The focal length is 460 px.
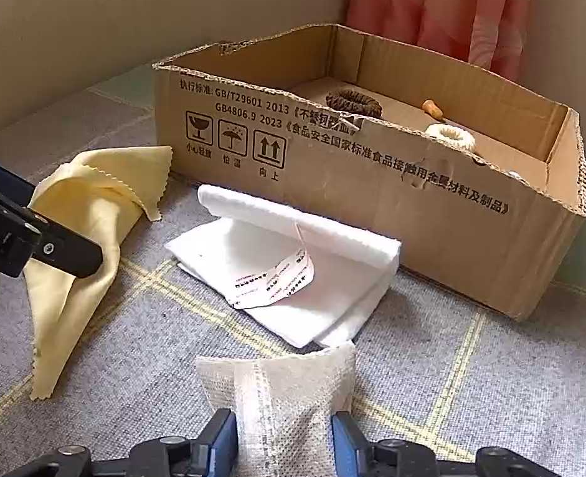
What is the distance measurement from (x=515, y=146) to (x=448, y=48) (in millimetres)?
487

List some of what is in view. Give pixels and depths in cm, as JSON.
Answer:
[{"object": "grey-white fabric pouch", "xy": [289, 436], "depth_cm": 13.1}, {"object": "box", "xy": [363, 168], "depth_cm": 23.0}, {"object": "pink-printed wrapper", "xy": [276, 280], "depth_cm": 22.0}, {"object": "cloth", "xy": [96, 211], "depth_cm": 22.8}]

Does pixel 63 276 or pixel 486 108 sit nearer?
pixel 63 276

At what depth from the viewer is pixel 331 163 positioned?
0.24 meters

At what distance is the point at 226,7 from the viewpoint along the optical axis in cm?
57.9

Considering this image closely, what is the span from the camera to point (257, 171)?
0.869 ft

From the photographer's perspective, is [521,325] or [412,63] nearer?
[521,325]

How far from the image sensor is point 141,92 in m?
0.42

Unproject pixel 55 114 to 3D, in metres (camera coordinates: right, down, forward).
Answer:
(-0.215, -0.122, 0.378)

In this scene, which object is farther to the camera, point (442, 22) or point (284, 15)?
point (442, 22)

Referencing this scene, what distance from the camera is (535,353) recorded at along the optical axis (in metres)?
0.22

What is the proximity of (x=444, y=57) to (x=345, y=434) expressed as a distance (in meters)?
0.39

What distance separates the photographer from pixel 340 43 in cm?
44.2

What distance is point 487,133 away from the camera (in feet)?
1.36

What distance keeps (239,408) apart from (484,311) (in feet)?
0.53

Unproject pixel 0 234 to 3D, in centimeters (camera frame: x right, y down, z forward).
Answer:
(-10.3, -0.5, 14.2)

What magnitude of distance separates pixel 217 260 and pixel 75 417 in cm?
10.7

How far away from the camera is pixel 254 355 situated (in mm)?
199
